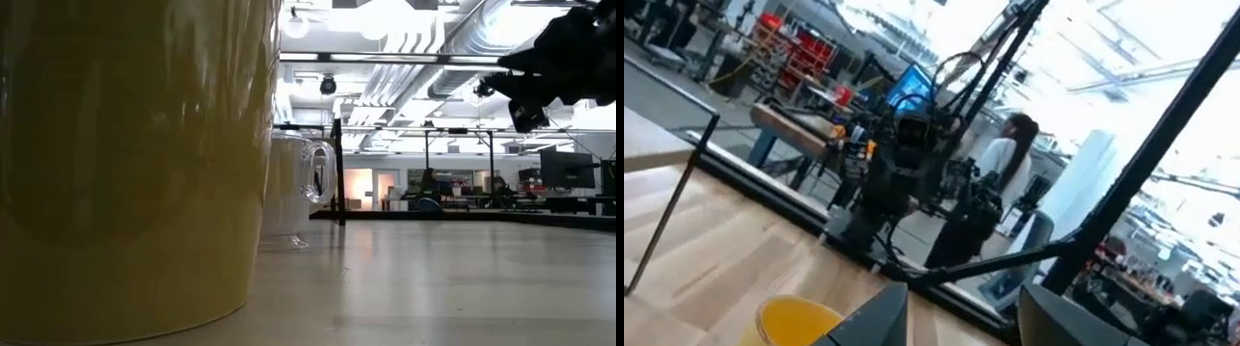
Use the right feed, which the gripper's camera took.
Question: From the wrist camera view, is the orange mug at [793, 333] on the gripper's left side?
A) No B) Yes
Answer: B) Yes

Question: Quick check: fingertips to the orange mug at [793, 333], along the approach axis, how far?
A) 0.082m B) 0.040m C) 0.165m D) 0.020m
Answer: C) 0.165m

